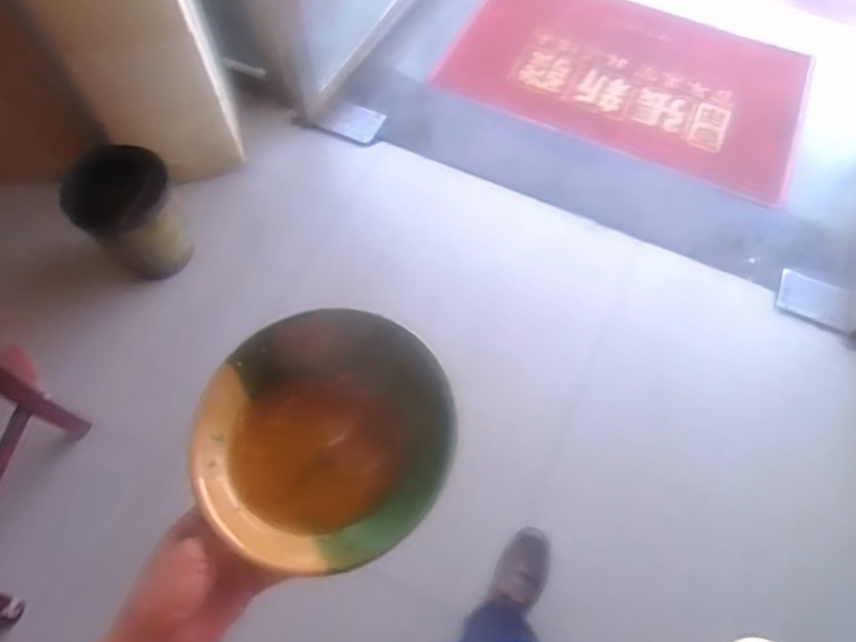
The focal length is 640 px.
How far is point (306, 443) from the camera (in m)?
0.481
